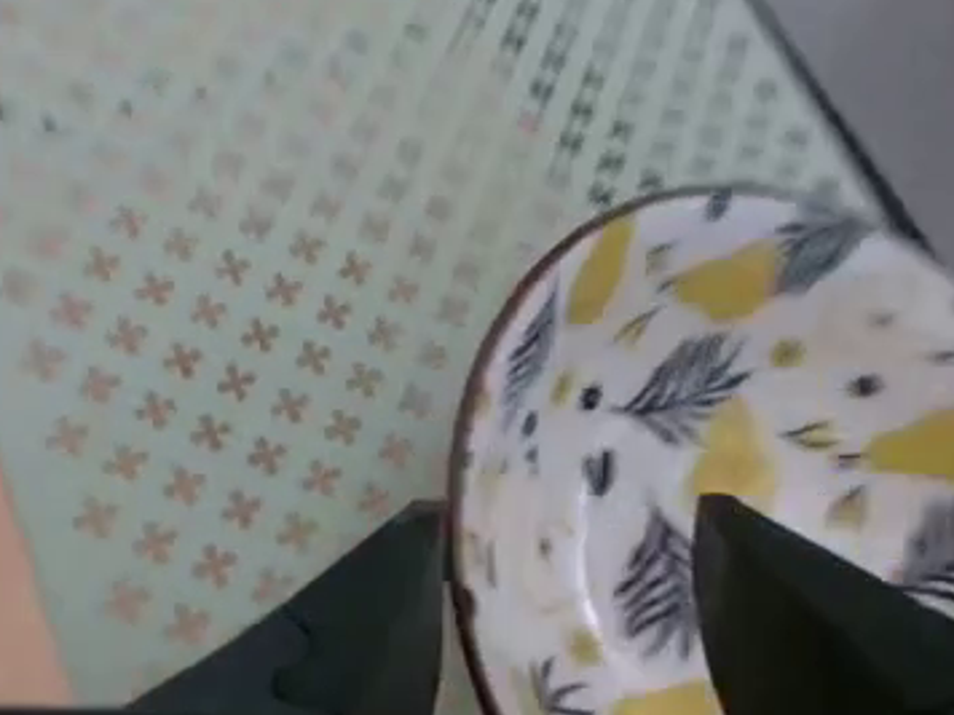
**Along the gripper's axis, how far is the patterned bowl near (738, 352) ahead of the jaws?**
5.8 centimetres

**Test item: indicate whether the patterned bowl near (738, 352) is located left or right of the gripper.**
right

